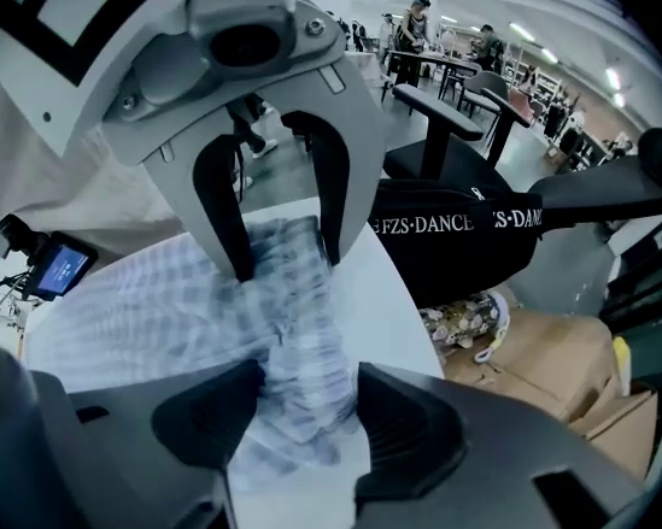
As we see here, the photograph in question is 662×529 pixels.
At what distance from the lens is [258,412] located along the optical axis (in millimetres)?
75

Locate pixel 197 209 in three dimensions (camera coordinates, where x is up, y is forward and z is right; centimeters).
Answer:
(2.9, 7.7, -6.7)

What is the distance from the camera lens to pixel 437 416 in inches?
1.51

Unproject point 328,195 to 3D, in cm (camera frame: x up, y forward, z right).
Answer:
(3.9, 10.1, -0.1)

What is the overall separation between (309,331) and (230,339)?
5.0cm

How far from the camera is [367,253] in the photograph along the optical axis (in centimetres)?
13.9

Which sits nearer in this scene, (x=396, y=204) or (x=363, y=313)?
(x=363, y=313)

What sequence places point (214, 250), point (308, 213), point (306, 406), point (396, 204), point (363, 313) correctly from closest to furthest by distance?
point (306, 406), point (214, 250), point (363, 313), point (308, 213), point (396, 204)

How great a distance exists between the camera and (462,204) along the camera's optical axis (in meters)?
0.250

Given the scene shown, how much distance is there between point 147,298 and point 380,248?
0.216 metres

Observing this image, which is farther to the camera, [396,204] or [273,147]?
[273,147]

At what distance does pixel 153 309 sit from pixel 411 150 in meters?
0.875

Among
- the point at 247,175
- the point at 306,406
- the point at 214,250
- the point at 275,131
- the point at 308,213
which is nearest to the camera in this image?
the point at 306,406

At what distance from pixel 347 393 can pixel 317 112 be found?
0.128 metres

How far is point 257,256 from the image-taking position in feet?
0.405

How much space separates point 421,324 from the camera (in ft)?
0.374

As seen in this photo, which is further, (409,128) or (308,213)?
(409,128)

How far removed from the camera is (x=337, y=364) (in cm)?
8.4

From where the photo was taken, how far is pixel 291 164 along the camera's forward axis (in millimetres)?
1493

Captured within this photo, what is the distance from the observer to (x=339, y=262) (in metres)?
0.125

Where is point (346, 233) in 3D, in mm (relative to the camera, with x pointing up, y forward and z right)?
(19, 109, 10)

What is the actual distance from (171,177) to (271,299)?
9.0 centimetres

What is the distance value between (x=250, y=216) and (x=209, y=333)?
0.113 meters
